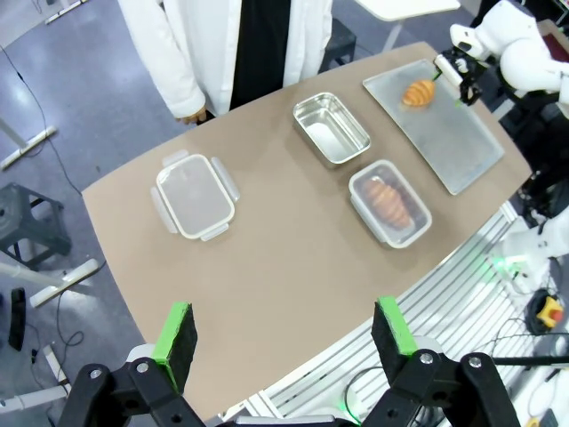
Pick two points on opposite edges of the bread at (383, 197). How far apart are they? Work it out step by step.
Real size ≈ 13.6 cm
Endpoints: (371, 178), (403, 228)
Apparent size = √((403 - 371)² + (228 - 178)²) = 59 px
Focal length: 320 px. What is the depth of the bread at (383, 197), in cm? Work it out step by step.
Distance from the camera = focal length · real size / apparent size = 320 · 13.6 / 59 = 73.8 cm
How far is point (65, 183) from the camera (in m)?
1.56
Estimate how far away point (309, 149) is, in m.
0.77
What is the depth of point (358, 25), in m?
2.20
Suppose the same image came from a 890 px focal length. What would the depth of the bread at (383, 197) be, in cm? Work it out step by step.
Distance from the camera = focal length · real size / apparent size = 890 · 13.6 / 59 = 205.2 cm
